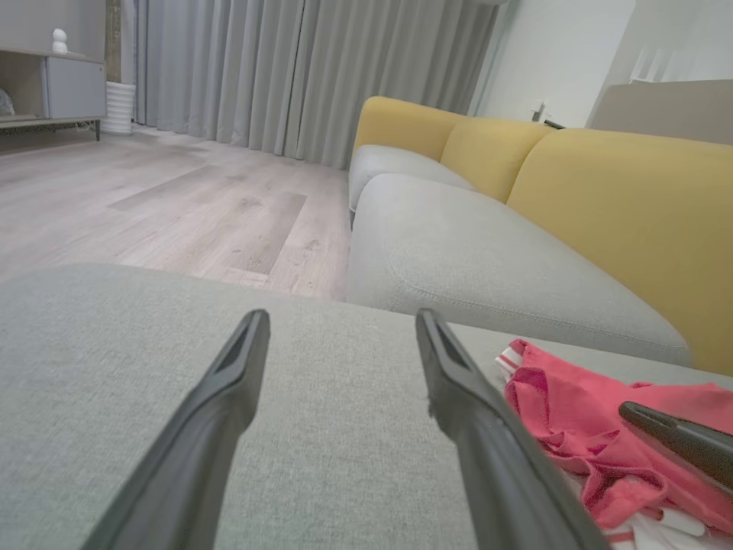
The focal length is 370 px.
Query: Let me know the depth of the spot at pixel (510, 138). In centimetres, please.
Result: ~171.2 centimetres
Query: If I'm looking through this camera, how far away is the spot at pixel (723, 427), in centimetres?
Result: ~26.9 centimetres
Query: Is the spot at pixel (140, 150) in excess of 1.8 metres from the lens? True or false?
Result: true
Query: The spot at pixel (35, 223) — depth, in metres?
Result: ~1.129 metres
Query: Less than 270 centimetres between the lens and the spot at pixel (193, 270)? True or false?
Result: true
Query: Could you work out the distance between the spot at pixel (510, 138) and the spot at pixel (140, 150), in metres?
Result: ~2.287 metres
